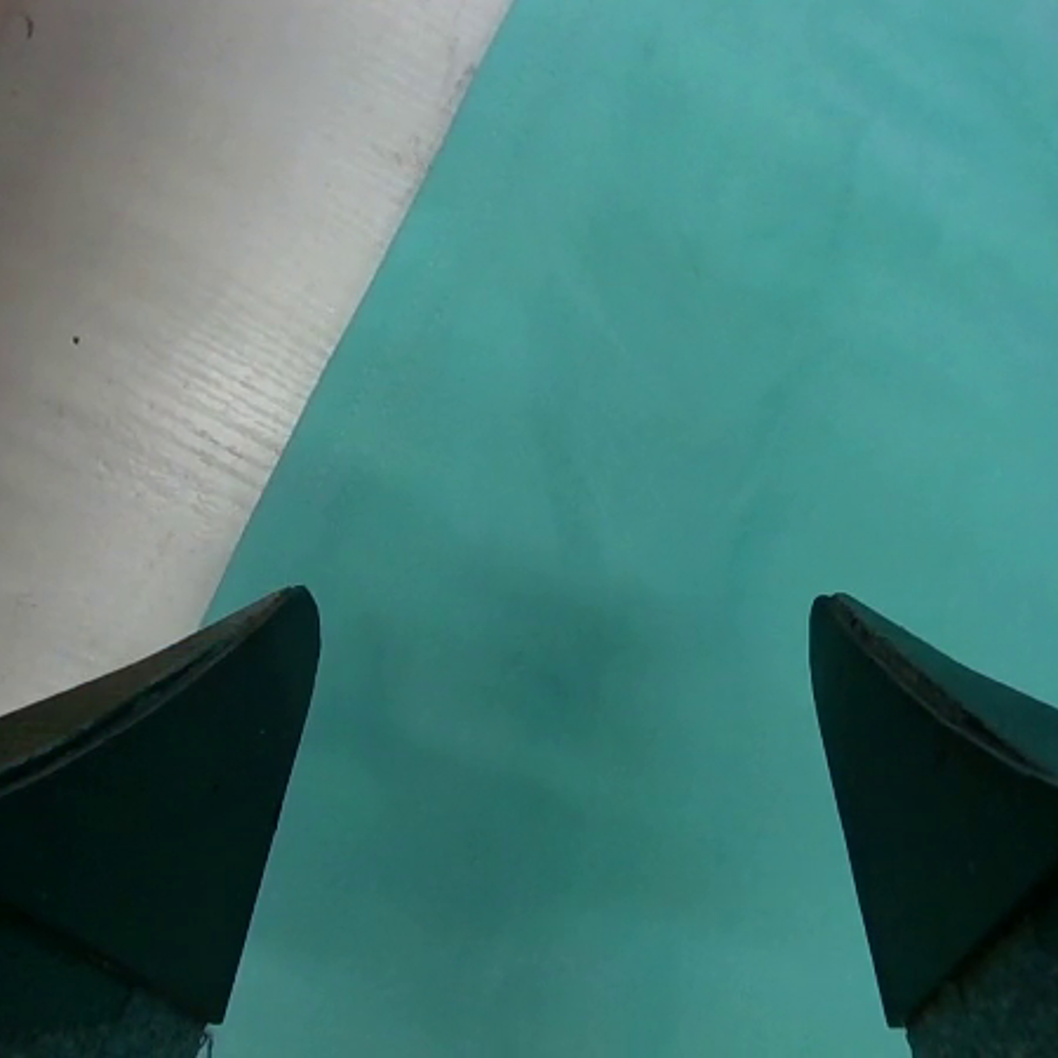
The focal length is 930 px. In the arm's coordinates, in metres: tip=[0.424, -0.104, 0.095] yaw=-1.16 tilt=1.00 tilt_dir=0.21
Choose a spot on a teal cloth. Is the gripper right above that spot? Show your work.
Teal cloth: at (896, 269)
Going straight down, the gripper lands at: (487, 599)
Error right in the picture: about 0.113 m
Error up in the picture: about 0.092 m
Picture right, in the arm's axes = (cos(yaw), sin(yaw)) = (cos(-1.16), sin(-1.16)) = (0.399, -0.917)
Picture up, in the arm's axes = (-sin(yaw), cos(yaw)) = (0.917, 0.399)
Move = error right * picture right + error up * picture up = 0.113 * (0.399, -0.917) + 0.092 * (0.917, 0.399) = (0.129, -0.067) m
Target = tip + move = (0.424, -0.104) + (0.129, -0.067) = (0.553, -0.171) m
Length of the move = sqrt(0.129^2 + (-0.067)^2) = 0.145 m
Lined up (within 0.02 m)? 0.145 >= 0.02, so no
